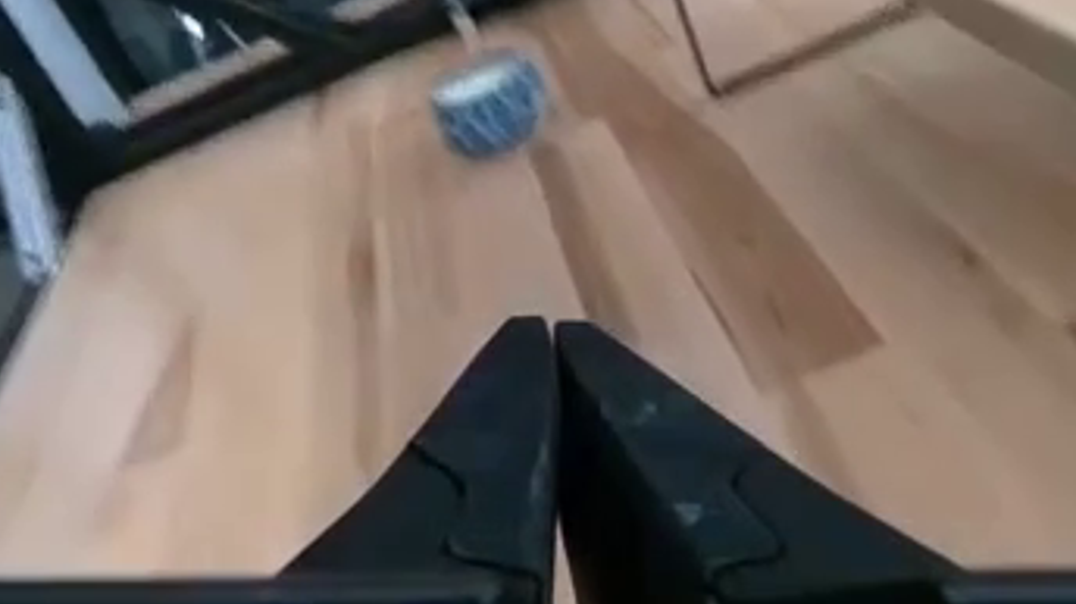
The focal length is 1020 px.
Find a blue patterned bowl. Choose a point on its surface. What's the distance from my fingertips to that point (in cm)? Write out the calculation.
Where the fingertips would meet: pixel (569, 357), depth ~ 10.9 cm
Blue patterned bowl: pixel (489, 101), depth ~ 53.4 cm
Forward = object depth - fingertip depth = 53.4 - 10.9 = 42.5 cm
Right of the fingertips ~ -0.1 cm
Down from the fingertips ~ -6.2 cm
Total distance = sqrt(forward**2 + right**2 + down**2) = sqrt(42.5**2 + (-0.1)**2 + (-6.2)**2) = 42.9 cm
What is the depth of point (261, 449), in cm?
41.2
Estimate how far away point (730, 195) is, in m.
0.427
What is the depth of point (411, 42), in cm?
74.1
